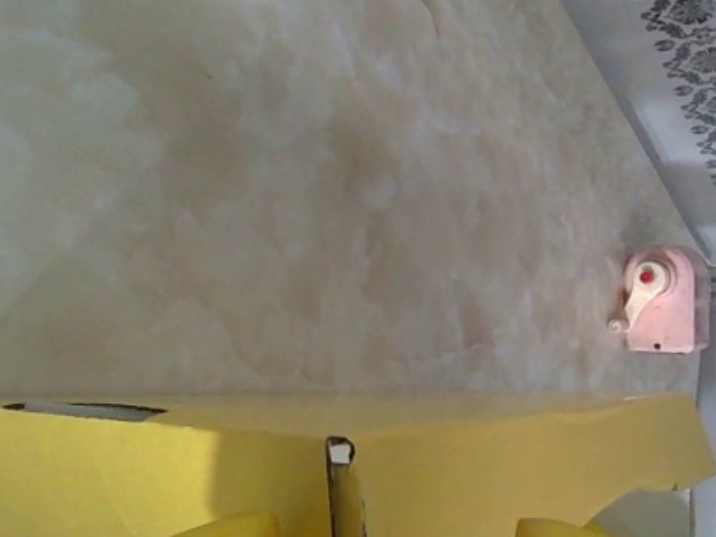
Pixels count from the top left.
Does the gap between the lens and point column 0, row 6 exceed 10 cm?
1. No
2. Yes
2
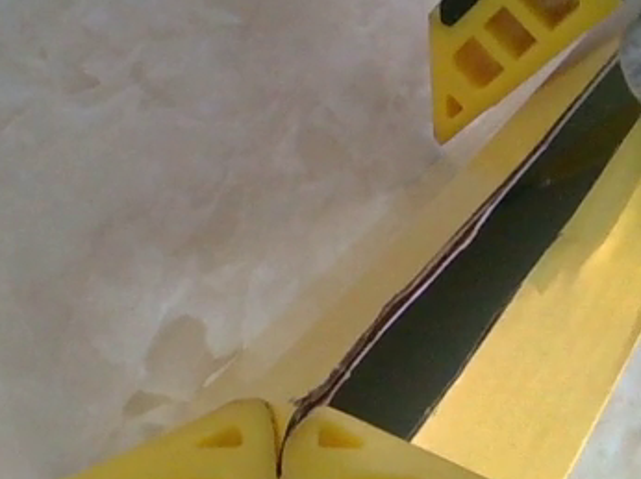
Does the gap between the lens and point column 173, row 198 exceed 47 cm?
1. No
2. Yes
1
